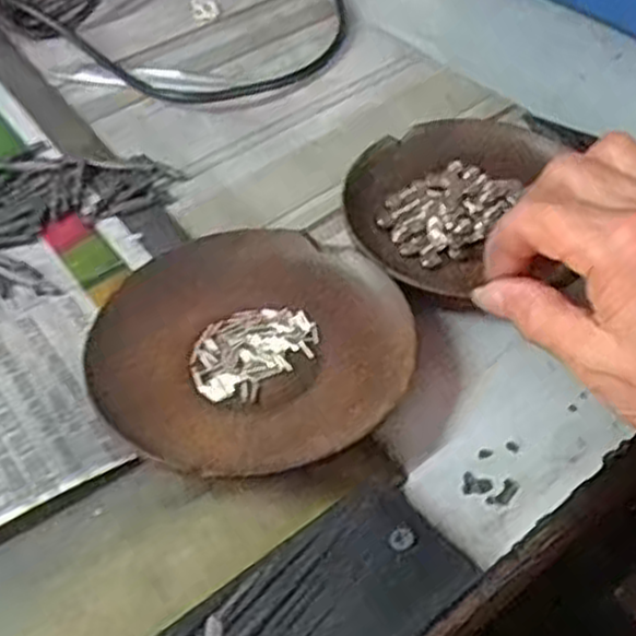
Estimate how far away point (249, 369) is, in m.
0.304
